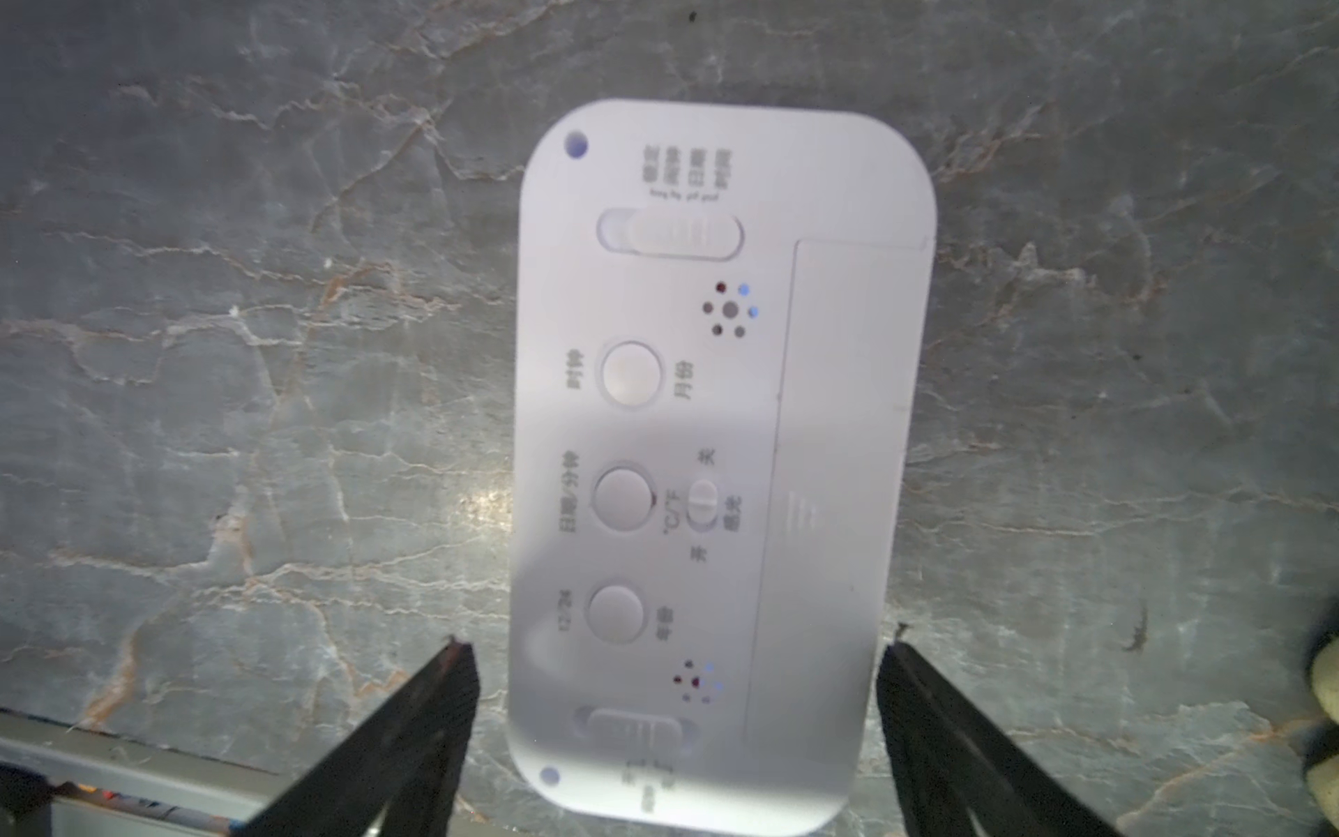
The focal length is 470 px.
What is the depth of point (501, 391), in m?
0.14
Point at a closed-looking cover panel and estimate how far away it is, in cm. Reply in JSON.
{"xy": [835, 472], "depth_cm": 9.0}
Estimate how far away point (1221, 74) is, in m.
0.12
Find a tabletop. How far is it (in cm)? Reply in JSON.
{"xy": [217, 364], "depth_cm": 14.5}
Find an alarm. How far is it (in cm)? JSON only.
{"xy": [723, 448], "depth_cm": 9.1}
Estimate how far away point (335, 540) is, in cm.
15.0
